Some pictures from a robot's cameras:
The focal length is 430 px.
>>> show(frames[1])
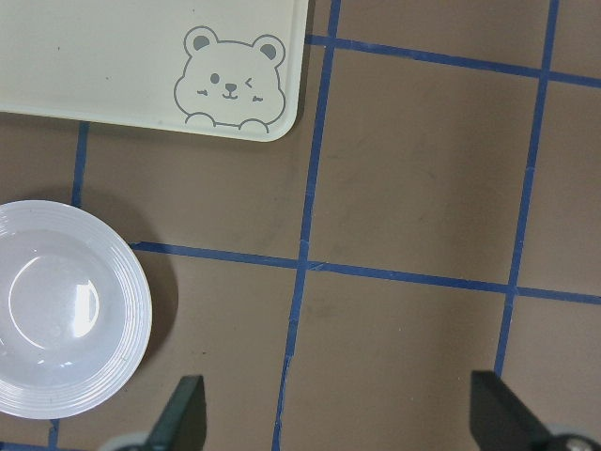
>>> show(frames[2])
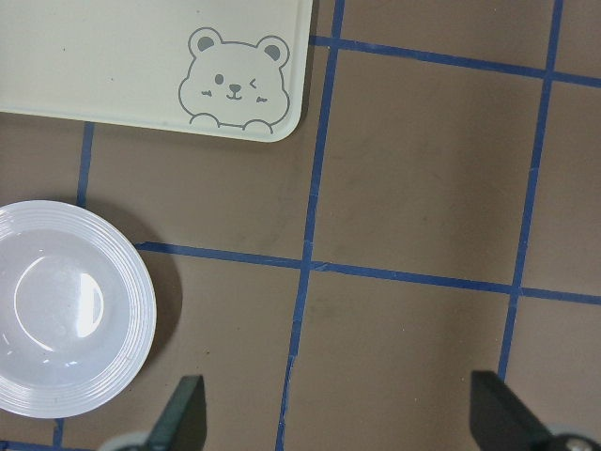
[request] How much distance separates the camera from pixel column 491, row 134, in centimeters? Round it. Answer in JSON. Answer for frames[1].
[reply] {"estimate_cm": 48}
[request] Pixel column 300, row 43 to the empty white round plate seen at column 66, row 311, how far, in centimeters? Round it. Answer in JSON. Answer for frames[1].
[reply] {"estimate_cm": 38}
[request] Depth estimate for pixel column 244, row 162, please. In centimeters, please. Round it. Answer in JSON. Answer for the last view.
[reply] {"estimate_cm": 47}
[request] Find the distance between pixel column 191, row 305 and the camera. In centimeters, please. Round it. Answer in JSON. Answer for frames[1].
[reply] {"estimate_cm": 48}
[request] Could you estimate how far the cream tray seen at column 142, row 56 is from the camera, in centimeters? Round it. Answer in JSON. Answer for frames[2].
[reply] {"estimate_cm": 46}
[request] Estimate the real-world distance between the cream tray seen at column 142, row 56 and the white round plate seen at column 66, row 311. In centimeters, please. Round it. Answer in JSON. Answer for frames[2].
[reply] {"estimate_cm": 28}
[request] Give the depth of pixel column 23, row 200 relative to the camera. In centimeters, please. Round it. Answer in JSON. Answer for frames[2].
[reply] {"estimate_cm": 46}
